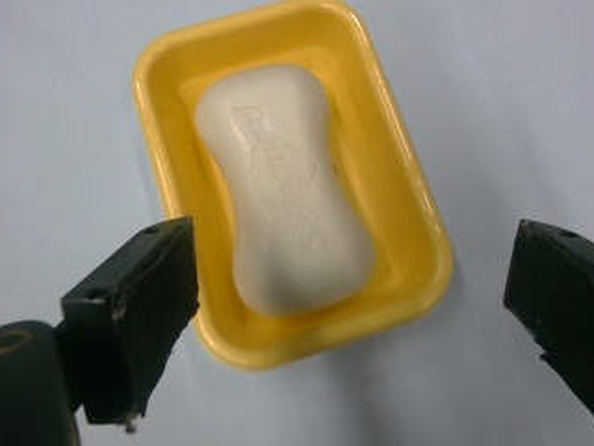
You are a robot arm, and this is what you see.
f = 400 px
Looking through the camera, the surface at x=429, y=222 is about 6 inches away.
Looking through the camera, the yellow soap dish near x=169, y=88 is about 6 inches away.
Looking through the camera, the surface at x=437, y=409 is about 7 inches away.
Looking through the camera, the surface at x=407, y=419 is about 7 inches away.
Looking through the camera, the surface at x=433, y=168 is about 7 inches away.
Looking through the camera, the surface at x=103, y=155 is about 7 inches away.
